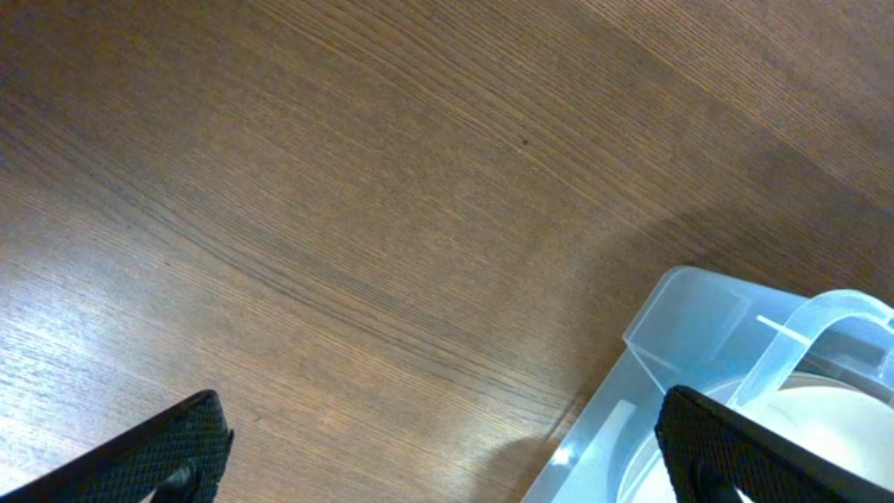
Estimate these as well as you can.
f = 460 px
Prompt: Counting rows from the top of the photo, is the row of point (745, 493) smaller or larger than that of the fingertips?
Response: Larger.

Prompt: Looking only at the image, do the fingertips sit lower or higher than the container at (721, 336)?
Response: Lower.

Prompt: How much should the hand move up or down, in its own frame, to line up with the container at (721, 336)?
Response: Down 8.0 centimetres.

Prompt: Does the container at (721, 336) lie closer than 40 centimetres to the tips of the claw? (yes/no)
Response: Yes.

